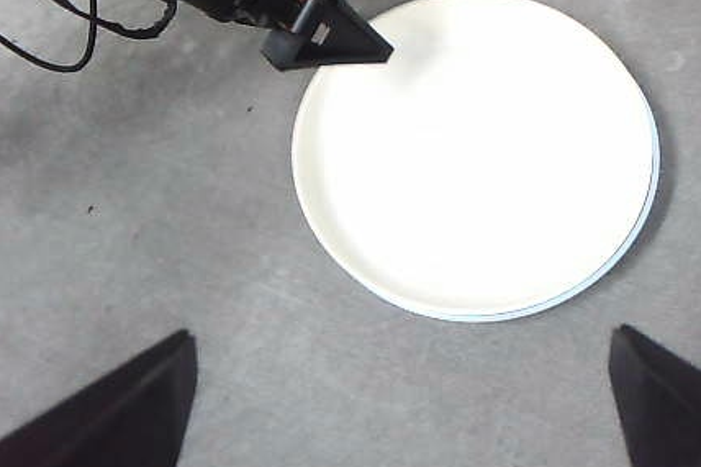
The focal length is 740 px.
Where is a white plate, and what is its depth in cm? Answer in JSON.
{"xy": [479, 169], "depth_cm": 44.2}
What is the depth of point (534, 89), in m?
0.459
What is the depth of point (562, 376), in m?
0.381
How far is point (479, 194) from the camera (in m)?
0.435
